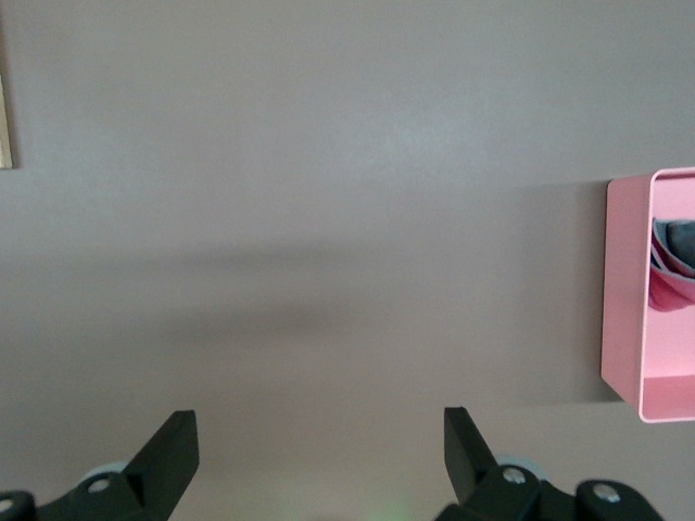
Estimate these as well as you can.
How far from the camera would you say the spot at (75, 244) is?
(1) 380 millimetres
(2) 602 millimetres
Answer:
(2) 602 millimetres
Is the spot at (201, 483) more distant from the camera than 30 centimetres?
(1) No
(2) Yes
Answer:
(2) Yes
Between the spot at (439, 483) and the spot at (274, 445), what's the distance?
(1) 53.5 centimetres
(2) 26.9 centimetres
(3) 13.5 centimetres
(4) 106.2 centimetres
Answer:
(2) 26.9 centimetres
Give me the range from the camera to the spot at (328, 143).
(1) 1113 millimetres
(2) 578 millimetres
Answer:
(2) 578 millimetres
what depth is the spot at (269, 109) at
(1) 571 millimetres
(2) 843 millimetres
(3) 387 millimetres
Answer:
(1) 571 millimetres
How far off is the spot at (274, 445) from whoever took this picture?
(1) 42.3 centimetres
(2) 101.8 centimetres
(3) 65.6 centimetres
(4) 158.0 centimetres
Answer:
(3) 65.6 centimetres
